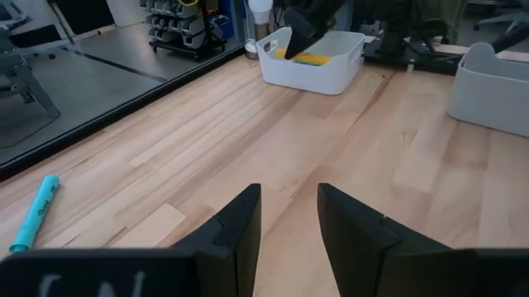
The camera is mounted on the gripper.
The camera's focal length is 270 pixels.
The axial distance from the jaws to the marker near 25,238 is 15.0 centimeters.
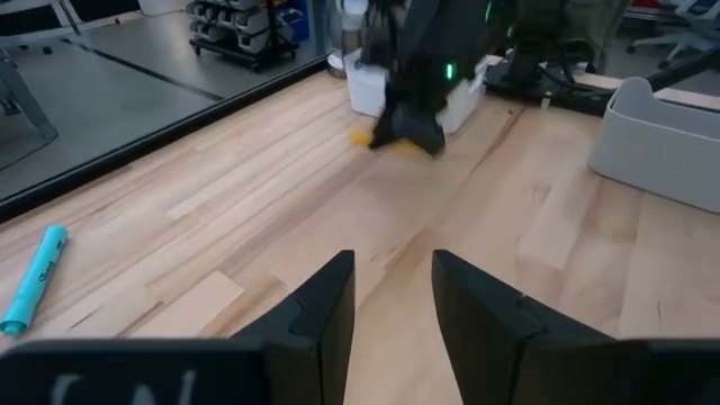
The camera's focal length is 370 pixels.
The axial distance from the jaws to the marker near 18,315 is 14.9 centimeters.
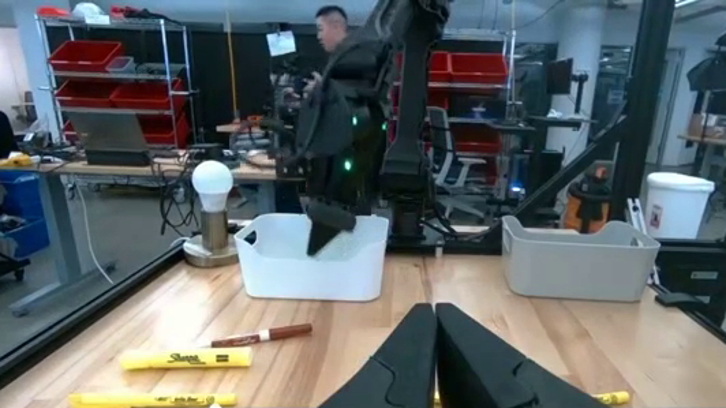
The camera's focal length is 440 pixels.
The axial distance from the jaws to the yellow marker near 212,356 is 27.3 centimeters.
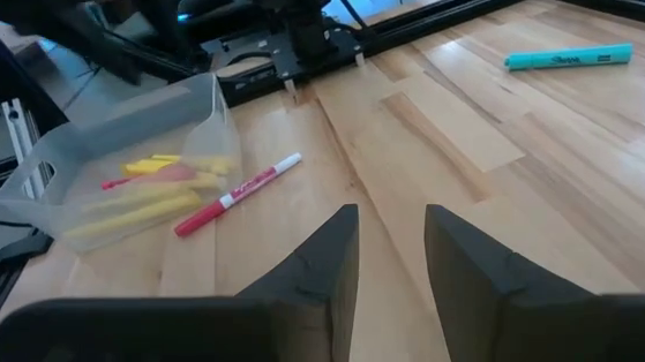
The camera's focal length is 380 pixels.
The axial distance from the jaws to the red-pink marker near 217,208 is 21.5 centimeters.
